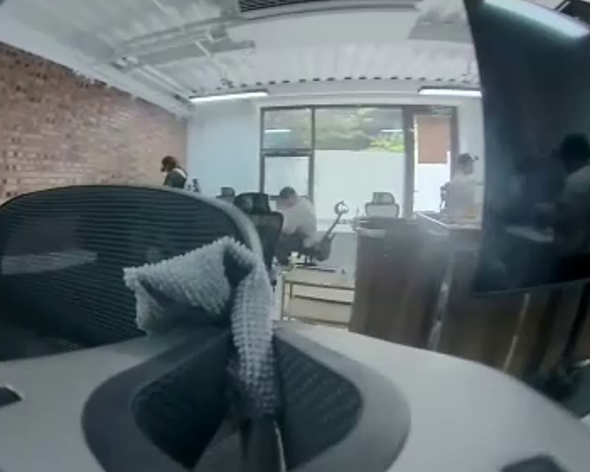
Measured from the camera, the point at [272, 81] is 3.4m away.
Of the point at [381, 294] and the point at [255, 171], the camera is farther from the point at [255, 171].
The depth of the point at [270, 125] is 4.0m.
